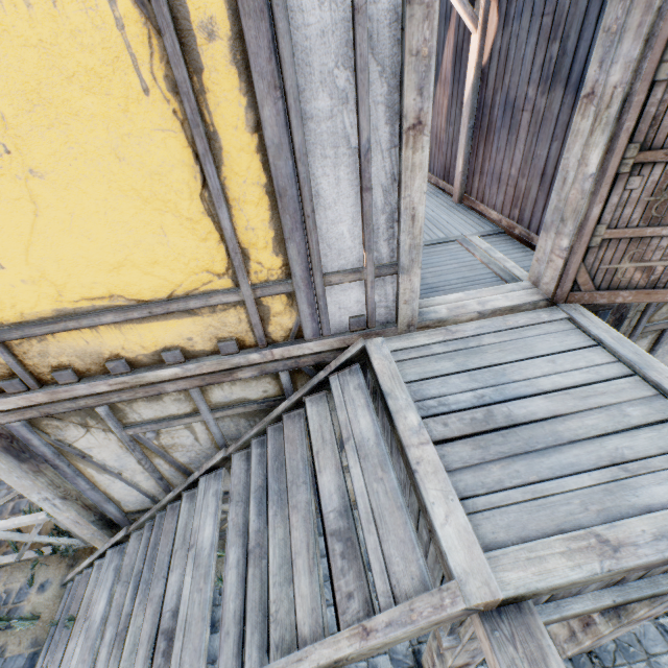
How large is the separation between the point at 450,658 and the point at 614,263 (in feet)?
9.97

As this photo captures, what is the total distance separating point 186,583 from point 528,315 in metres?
3.53

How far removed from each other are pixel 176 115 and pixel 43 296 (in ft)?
4.92

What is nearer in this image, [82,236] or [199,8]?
[199,8]

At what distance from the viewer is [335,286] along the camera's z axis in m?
2.54

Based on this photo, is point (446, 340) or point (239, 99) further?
point (446, 340)

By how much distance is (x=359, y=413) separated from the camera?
2408mm

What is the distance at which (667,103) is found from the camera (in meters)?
1.97

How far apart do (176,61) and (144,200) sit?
740 mm

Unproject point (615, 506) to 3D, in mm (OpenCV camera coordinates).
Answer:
(1368, 840, 1624)

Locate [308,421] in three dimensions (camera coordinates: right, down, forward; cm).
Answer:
(-21, 71, 271)

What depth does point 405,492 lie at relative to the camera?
2469 mm

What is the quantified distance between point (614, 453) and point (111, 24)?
330 centimetres

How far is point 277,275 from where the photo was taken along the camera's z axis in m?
2.41

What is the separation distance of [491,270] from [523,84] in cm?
207

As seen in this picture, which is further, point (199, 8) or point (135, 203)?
point (135, 203)

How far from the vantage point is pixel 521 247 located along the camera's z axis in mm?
4031

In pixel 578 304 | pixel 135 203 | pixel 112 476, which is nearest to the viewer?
pixel 135 203

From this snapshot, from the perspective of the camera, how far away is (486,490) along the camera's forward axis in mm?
1746

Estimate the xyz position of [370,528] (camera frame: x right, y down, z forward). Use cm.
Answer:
(20, 107, 184)

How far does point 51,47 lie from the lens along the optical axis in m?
1.54

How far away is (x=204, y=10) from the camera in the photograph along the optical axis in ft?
5.08

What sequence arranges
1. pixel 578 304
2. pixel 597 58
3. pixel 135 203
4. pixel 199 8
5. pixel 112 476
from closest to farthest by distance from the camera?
pixel 199 8, pixel 135 203, pixel 597 58, pixel 578 304, pixel 112 476
